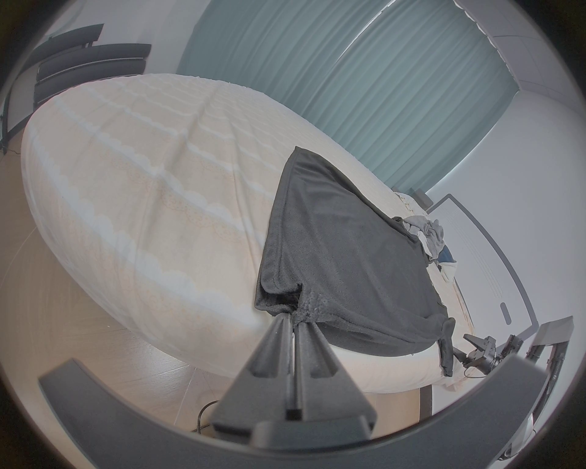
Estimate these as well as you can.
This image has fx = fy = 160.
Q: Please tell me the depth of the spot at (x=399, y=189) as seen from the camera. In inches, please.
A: 64.0
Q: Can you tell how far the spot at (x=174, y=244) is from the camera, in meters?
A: 0.103
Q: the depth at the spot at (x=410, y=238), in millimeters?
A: 464
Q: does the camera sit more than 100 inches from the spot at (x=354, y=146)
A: No
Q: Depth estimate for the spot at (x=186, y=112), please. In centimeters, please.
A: 21.4
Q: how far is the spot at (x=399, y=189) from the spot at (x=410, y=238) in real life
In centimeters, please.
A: 155.3
